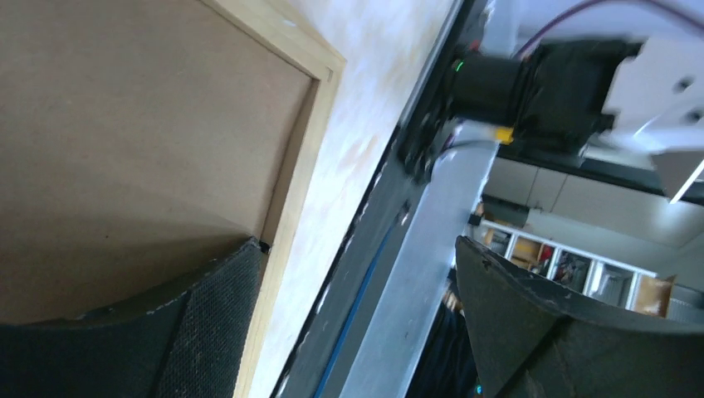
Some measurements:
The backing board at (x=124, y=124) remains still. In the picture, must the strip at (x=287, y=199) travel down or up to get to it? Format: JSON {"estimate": "up"}
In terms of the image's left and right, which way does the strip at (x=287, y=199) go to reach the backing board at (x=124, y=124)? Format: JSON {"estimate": "left"}
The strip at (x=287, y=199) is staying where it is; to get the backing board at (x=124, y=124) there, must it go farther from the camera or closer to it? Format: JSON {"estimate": "farther"}
